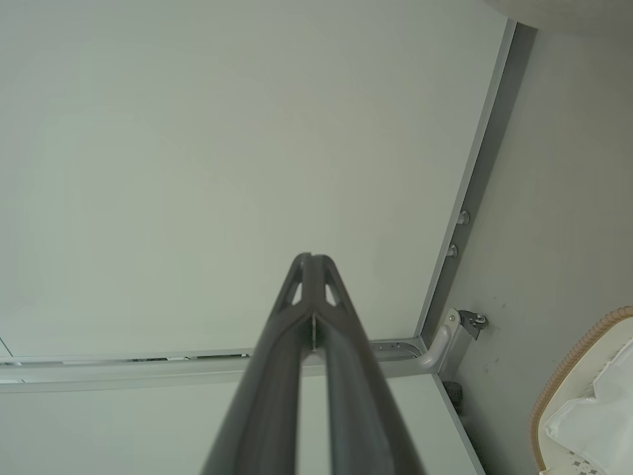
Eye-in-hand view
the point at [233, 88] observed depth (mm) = 578
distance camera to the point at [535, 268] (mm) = 627
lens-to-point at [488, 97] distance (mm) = 639
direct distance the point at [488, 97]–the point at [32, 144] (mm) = 877
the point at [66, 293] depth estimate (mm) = 746
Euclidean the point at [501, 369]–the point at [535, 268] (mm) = 252
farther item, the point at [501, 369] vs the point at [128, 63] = point at [501, 369]
